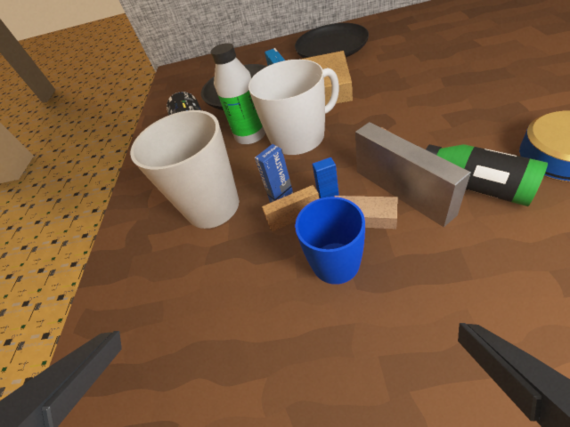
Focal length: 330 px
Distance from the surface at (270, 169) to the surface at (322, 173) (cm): 5.7
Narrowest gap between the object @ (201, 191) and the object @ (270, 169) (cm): 3.3
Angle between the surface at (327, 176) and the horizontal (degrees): 90
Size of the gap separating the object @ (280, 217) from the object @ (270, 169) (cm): 1.6
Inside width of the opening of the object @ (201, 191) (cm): 9.0
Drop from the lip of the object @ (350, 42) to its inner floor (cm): 1.4
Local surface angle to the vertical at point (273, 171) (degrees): 0
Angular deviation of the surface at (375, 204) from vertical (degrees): 90
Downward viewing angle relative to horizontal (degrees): 49
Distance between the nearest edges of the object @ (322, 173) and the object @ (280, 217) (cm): 0.3
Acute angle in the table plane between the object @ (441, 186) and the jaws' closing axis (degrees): 54
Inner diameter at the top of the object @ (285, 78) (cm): 9.4
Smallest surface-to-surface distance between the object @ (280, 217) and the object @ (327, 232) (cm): 4.3
